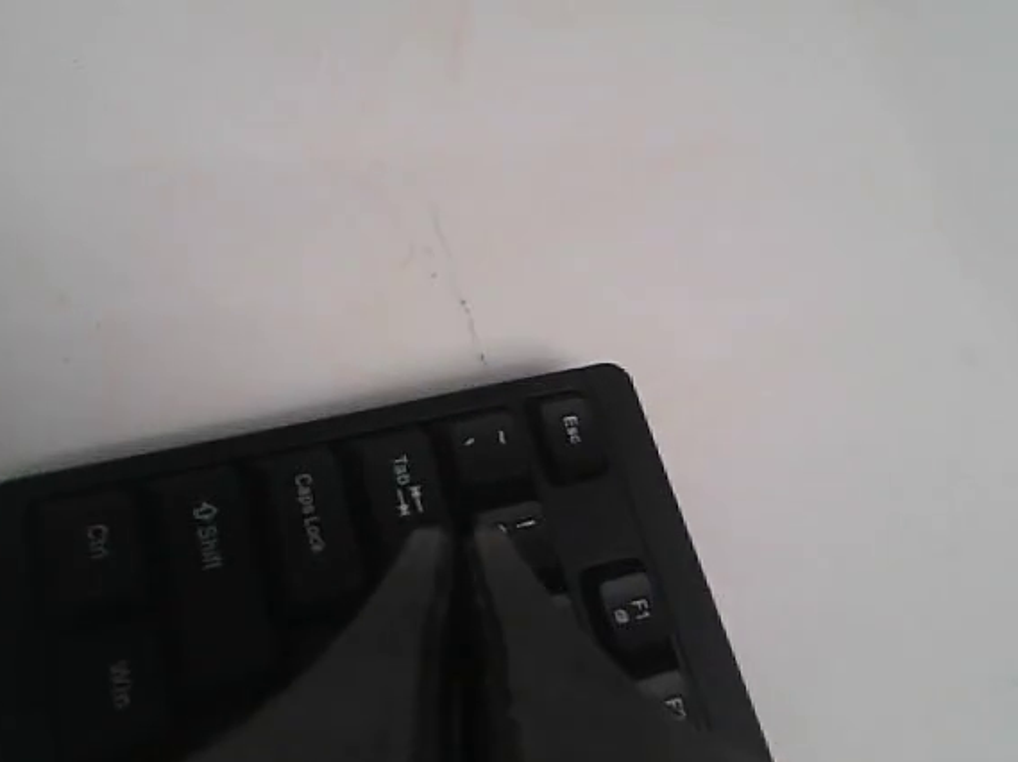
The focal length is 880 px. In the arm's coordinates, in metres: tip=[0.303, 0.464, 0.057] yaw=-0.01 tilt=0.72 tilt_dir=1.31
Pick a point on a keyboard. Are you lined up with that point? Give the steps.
Keyboard: at (136, 600)
Spot straight below the gripper: (372, 660)
Offset right in the image ≈ -0.045 m
Offset up in the image ≈ 0.009 m
Image right, in the arm's axes = (cos(yaw), sin(yaw)) = (cos(-0.01), sin(-0.01)) = (1.000, -0.010)
Image up, in the arm's axes = (-sin(yaw), cos(yaw)) = (0.010, 1.000)
Move = offset right · image right + offset up · image up = -0.045 · (1.000, -0.010) + 0.009 · (0.010, 1.000) = (-0.045, 0.009) m
Target = tip + move = (0.303, 0.464) + (-0.045, 0.009) = (0.258, 0.473) m
Length of the move = √((-0.045)² + 0.009²) = 0.046 m
Lined up (within 0.02 m)? 0.046 ≥ 0.02, so no
